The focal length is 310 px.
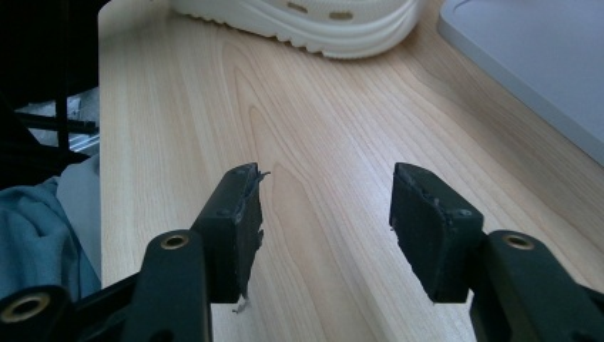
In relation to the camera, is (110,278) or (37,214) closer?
(110,278)

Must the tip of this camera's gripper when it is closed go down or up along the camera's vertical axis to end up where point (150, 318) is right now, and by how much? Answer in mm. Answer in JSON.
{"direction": "down", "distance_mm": 17}

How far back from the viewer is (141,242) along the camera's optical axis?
0.198 meters

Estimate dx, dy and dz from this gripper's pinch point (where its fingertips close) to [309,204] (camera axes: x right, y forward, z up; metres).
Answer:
(-0.004, 0.076, -0.014)

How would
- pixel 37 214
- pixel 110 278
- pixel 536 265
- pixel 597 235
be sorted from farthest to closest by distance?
pixel 37 214
pixel 110 278
pixel 597 235
pixel 536 265

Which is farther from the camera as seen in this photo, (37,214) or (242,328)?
(37,214)

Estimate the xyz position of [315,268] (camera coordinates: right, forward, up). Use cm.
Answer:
(0.8, 16.8, -5.3)

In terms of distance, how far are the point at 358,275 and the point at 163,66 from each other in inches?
9.99

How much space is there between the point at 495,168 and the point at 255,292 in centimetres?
15.2

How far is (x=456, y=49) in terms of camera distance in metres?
0.229

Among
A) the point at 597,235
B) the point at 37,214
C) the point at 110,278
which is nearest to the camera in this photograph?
the point at 597,235

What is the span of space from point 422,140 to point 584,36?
0.128 metres

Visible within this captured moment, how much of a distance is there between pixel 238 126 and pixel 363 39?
0.116 m

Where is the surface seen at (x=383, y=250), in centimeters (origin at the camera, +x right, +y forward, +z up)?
(4.4, 16.6, -4.3)

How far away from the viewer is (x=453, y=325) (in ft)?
0.469

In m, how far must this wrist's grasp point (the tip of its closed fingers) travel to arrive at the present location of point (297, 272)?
0.076

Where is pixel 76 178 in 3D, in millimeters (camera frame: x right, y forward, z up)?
(-177, 241, -6)

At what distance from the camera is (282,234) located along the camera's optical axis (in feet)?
0.597

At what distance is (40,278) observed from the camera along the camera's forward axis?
0.193 meters

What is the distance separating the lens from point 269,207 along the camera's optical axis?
19.3 centimetres

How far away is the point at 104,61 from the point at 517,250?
0.371 meters

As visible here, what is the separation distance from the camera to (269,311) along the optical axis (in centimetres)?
16.2

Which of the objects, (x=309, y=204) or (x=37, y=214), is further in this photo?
(x=37, y=214)

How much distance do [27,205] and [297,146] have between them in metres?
0.206

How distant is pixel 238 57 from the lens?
272 millimetres

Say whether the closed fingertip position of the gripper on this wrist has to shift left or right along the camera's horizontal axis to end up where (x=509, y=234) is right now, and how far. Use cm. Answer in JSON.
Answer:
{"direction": "right", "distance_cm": 3.9}

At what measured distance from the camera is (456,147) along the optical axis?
189mm
